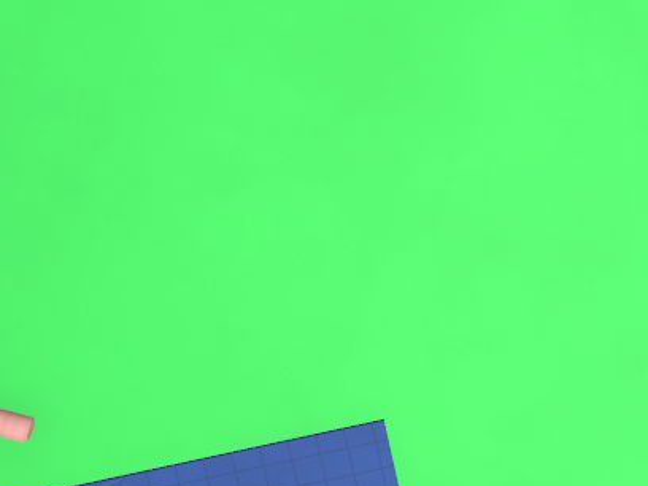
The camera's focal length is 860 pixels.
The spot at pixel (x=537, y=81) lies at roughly 0.26 meters from the camera.
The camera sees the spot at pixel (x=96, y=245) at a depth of 0.27 meters.
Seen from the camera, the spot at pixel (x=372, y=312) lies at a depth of 0.28 meters.
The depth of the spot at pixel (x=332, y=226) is 0.27 meters.
